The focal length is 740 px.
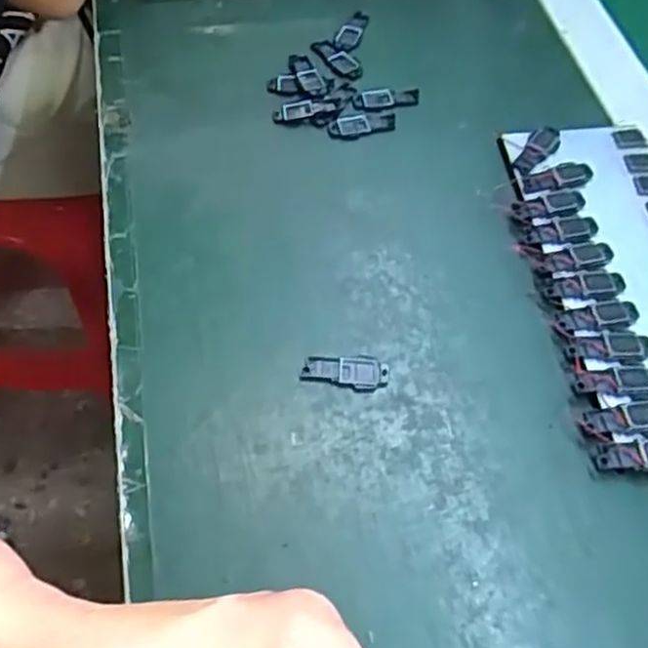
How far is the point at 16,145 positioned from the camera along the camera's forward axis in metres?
0.673

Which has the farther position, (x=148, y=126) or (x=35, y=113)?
(x=35, y=113)

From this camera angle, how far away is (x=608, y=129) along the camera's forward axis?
17.24 inches

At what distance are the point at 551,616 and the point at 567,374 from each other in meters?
0.109

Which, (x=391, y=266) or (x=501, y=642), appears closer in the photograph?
(x=501, y=642)

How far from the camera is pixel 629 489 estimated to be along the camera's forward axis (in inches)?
13.08

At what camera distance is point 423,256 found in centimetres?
38.9

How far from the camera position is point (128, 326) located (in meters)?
0.357

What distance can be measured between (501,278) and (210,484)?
0.581 ft

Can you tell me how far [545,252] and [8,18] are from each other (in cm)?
49.8

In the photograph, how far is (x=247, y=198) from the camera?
1.350 ft

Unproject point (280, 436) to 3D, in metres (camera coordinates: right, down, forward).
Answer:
(-0.019, 0.050, 0.330)

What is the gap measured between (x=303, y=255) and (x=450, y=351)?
0.091m

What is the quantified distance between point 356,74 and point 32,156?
1.232 feet

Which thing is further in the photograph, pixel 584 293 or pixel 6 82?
pixel 6 82

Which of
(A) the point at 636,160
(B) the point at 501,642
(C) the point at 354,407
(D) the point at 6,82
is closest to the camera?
(B) the point at 501,642

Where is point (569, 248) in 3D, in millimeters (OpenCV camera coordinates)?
(125, -39, 387)

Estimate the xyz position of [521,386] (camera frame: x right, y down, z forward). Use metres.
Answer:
(0.092, 0.029, 0.353)

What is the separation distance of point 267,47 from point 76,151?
300mm

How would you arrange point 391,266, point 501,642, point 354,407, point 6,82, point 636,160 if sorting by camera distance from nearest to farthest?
point 501,642 → point 354,407 → point 391,266 → point 636,160 → point 6,82

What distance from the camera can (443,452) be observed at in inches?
13.14

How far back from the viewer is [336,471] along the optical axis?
1.064ft

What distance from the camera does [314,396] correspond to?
0.342m
